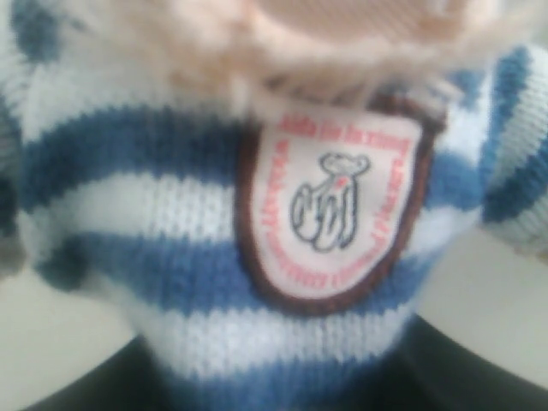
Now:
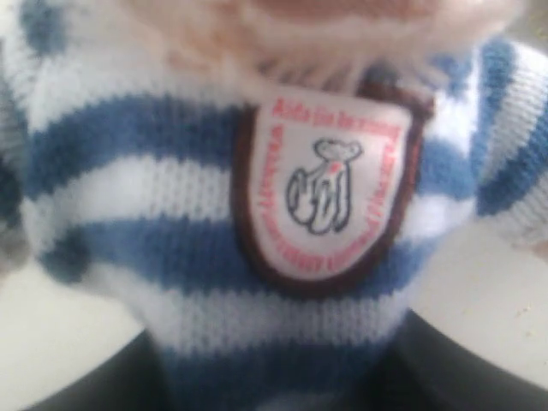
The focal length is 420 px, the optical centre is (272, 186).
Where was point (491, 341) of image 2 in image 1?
[517, 342]
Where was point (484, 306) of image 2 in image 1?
[519, 310]
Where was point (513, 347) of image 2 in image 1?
[536, 352]
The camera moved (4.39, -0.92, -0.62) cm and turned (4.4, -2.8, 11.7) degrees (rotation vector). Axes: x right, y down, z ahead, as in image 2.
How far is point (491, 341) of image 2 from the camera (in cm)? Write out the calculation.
Match in image 1: (517, 342)
Lens distortion: small
Corrected for the turn = (517, 342) rotated by (-4.4, 2.8, -11.7) degrees = (585, 326)
Parallax in x = 585 - 491 = 94 px
Pixels from centre = 585 - 272 = 313 px
Depth = (focal length * move right - pixels from centre * move ahead) / parallax = (420 * 4.39 - 313 * (-0.62)) / 94 = (1843.8 - (-194.06)) / 94 = 2037.86 / 94 = 21.7 cm
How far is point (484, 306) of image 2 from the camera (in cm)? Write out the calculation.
Match in image 1: (519, 310)
Lens distortion: small
Corrected for the turn = (519, 310) rotated by (-4.4, 2.8, -11.7) degrees = (578, 292)
Parallax in x = 578 - 484 = 94 px
Pixels from centre = 578 - 272 = 306 px
Depth = (focal length * move right - pixels from centre * move ahead) / parallax = (420 * 4.39 - 306 * (-0.62)) / 94 = (1843.8 - (-189.72)) / 94 = 2033.52 / 94 = 21.6 cm
